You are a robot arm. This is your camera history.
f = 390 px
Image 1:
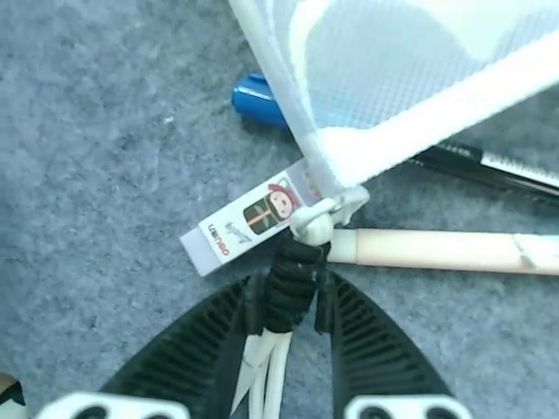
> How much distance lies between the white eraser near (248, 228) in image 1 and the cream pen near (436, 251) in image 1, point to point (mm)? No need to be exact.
60 mm
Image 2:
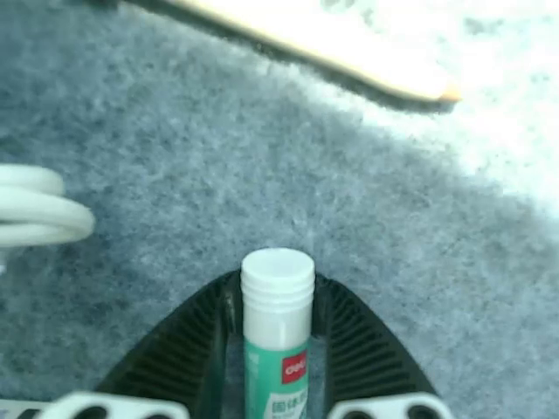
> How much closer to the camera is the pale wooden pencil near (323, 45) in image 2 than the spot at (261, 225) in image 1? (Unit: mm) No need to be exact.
31 mm
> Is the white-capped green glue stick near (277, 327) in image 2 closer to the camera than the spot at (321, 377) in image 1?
yes
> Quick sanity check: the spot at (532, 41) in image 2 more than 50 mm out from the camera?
yes
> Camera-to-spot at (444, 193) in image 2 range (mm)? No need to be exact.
110 mm
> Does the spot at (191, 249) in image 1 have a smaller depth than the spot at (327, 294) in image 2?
no
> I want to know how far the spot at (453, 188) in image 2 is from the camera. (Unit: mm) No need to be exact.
110 mm
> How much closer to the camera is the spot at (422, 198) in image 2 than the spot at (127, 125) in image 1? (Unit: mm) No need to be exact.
36 mm
